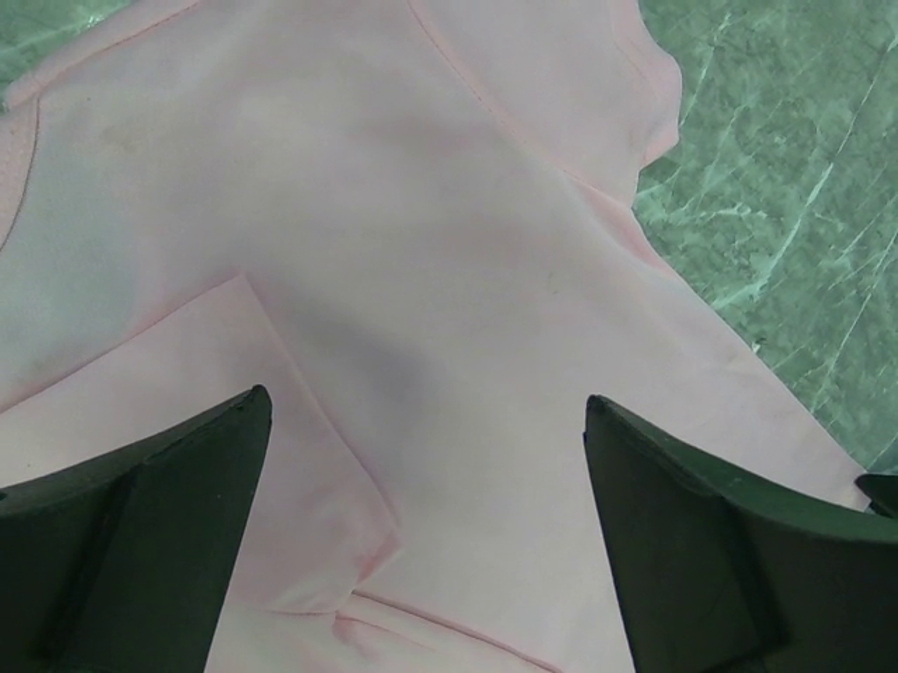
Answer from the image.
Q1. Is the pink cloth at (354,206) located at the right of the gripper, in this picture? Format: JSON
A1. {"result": false}

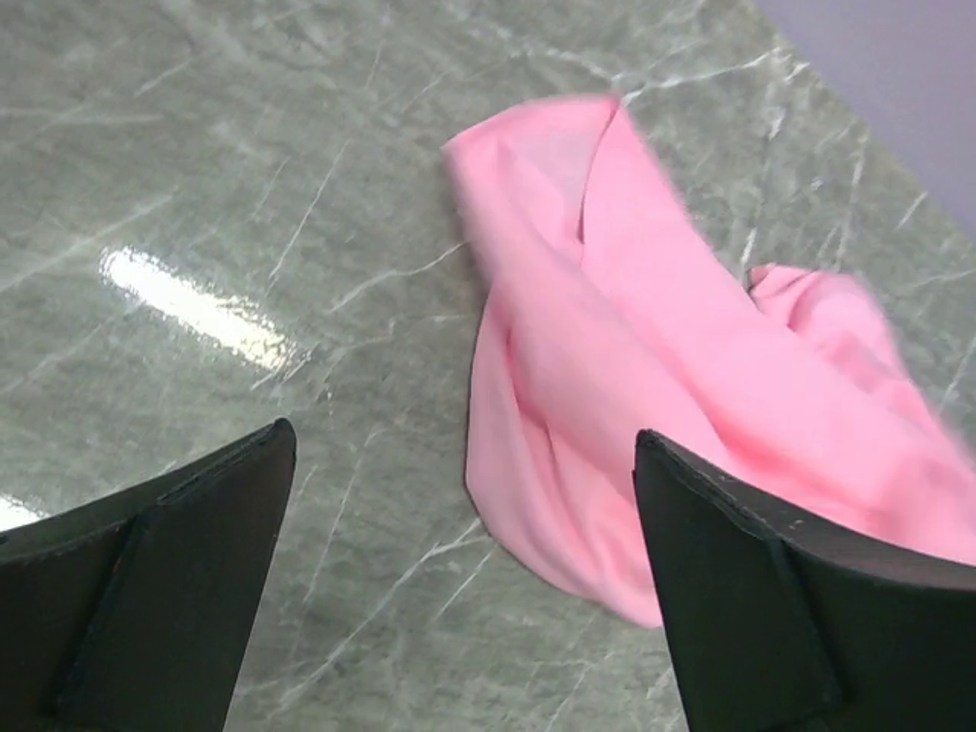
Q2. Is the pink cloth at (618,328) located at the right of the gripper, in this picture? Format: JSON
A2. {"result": true}

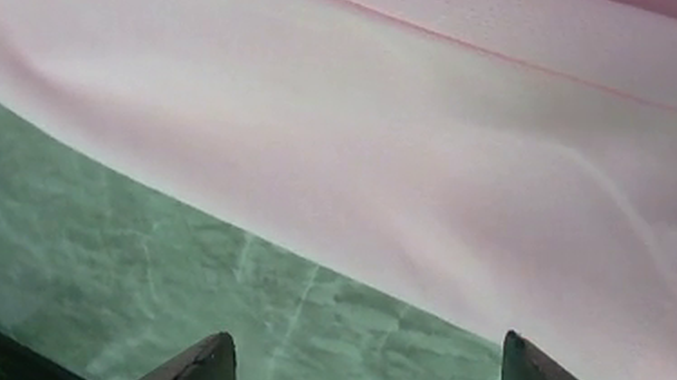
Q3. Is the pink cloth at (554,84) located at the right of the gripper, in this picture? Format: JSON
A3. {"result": true}

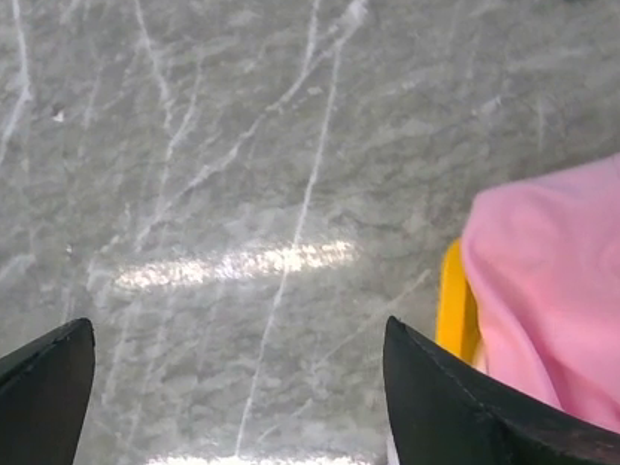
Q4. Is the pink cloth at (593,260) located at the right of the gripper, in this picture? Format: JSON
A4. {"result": true}

